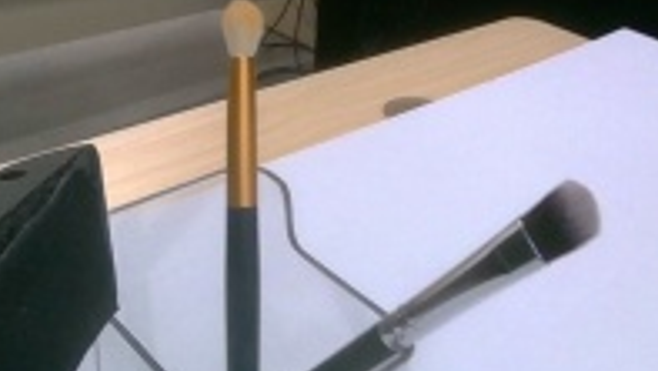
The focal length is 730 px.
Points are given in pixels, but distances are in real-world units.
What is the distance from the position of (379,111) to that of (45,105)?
4.553 ft

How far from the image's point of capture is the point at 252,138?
0.569 ft

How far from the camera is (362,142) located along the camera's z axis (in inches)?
15.77

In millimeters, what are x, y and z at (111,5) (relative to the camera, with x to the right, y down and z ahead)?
(-456, -383, 1536)

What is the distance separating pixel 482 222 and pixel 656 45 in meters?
0.339

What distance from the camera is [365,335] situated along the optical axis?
15.7cm

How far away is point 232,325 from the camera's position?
173mm

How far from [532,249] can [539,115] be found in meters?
0.338

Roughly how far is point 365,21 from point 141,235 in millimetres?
1371

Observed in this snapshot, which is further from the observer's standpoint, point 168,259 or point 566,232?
point 168,259

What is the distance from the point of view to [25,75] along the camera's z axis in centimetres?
168.2

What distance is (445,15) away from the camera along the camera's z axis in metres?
1.573

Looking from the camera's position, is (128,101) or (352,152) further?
(128,101)

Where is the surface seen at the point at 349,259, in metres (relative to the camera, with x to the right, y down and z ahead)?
(0.009, 0.031, 0.314)

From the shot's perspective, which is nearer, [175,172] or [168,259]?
[168,259]

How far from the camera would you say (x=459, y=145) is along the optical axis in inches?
15.98

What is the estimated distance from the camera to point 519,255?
0.132m

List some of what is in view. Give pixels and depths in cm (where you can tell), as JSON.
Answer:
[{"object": "gold band", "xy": [242, 138]}, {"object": "dark bristles", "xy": [566, 222], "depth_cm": 12.4}]
